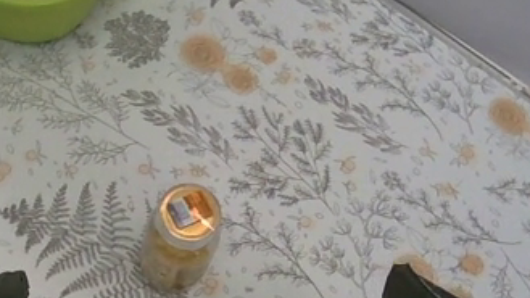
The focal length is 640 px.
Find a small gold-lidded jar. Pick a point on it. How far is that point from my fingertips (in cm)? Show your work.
Where the fingertips would meet: pixel (207, 285), depth ≈ 14.9 cm
Small gold-lidded jar: pixel (182, 237), depth ≈ 38.6 cm
Ahead = object depth - fingertip depth = 38.6 - 14.9 = 23.7 cm
Right of the fingertips ≈ -1.7 cm
Down from the fingertips ≈ 0.2 cm
Total distance = √(ahead² + right² + down²) = √(23.7² + (-1.7)² + 0.2²) = 23.8 cm
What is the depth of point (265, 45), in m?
0.576
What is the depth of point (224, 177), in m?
0.513
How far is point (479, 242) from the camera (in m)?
0.528
